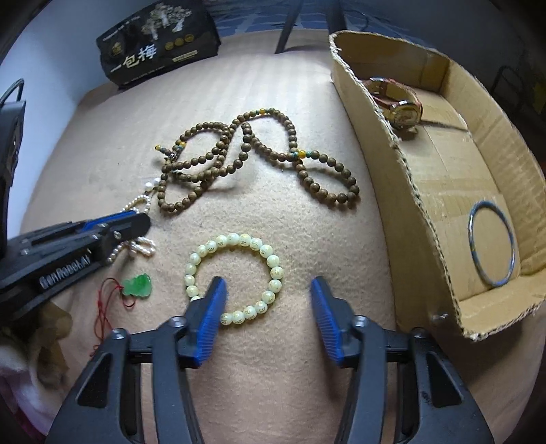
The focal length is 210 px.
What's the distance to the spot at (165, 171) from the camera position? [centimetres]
16.1
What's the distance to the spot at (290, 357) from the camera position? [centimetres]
10.4
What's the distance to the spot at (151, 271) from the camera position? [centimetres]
13.6
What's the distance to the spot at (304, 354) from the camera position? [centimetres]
10.4
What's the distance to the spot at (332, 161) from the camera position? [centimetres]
13.6
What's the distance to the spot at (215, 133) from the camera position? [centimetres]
17.9
